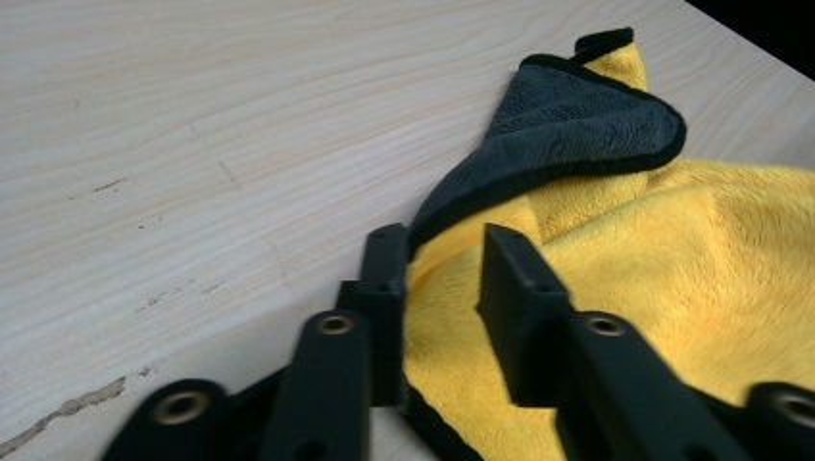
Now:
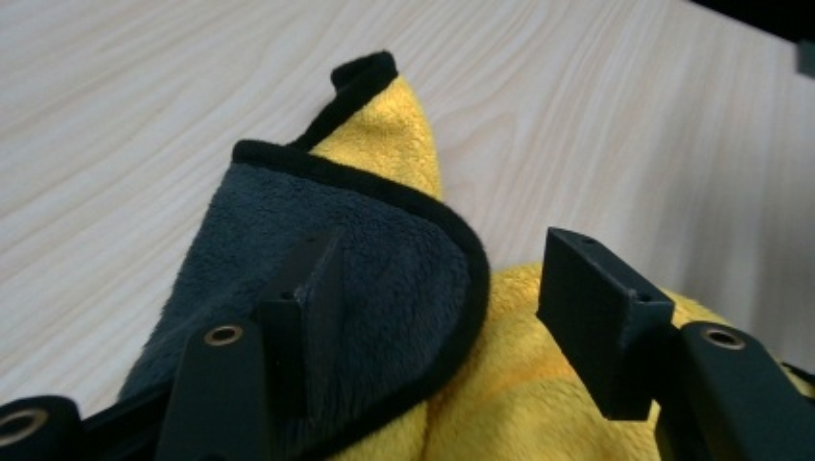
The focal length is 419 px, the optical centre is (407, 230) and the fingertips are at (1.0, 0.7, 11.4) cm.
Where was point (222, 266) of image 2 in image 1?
[527, 104]
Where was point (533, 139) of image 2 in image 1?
[692, 121]
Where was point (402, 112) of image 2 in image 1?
[632, 61]
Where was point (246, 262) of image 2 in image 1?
[543, 103]
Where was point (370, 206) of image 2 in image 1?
[617, 93]
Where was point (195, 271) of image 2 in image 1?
[510, 104]
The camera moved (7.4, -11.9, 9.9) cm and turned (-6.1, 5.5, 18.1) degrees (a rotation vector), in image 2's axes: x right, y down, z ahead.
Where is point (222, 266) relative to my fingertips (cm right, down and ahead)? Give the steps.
Same point in image 1: (527, 104)
Lens distortion: small
Without the rotation = (527, 104) rotated by (6.1, -5.5, -18.1) degrees = (436, 31)
Parallax in y = 31 - 266 = -235 px
Pixels from centre = 31 - 230 = -199 px
Depth = (focal length * move down - pixels from centre * move ahead) / parallax = (419 * (-11.9) - (-199) * 9.9) / (-235) = (-4986.1 - (-1970.1)) / (-235) = -3016 / (-235) = 12.8 cm
Right of the camera = (x - centre x) * depth / focal length = (222 - 407) * 12.8 / 419 = -5.7 cm
Down from the camera = (y - centre y) * depth / focal length = (266 - 230) * 12.8 / 419 = 1.1 cm
Offset = (right, down, depth) - fingertips = (-5.7, 1.1, 12.8) - (1.0, 0.7, 11.4) = (-6.7, 0.4, 1.4) cm
Between the fingers? no
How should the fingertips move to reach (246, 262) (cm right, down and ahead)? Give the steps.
Same point in image 1: (543, 103)
Lens distortion: small
Without the rotation = (543, 103) rotated by (6.1, -5.5, -18.1) degrees = (452, 25)
Parallax in y = 25 - 262 = -237 px
Pixels from centre = 25 - 230 = -205 px
Depth = (focal length * move down - pixels from centre * move ahead) / parallax = (419 * (-11.9) - (-205) * 9.9) / (-237) = (-4986.1 - (-2029.5)) / (-237) = -2956.6 / (-237) = 12.5 cm
Right of the camera = (x - centre x) * depth / focal length = (246 - 407) * 12.5 / 419 = -4.8 cm
Down from the camera = (y - centre y) * depth / focal length = (262 - 230) * 12.5 / 419 = 1.0 cm
Offset = (right, down, depth) - fingertips = (-4.8, 1.0, 12.5) - (1.0, 0.7, 11.4) = (-5.8, 0.3, 1.1) cm
Between the fingers? no
